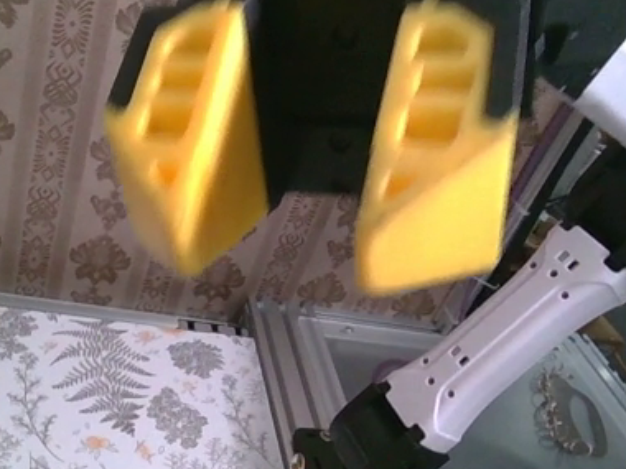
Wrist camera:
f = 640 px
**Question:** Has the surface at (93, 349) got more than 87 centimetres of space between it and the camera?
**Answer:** No

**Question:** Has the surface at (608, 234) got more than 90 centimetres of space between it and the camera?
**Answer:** No

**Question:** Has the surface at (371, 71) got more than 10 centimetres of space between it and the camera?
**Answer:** Yes

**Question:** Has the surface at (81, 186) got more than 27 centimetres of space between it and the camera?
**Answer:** Yes

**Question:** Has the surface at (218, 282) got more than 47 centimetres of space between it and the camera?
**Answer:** Yes

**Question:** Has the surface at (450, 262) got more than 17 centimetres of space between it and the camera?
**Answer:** No

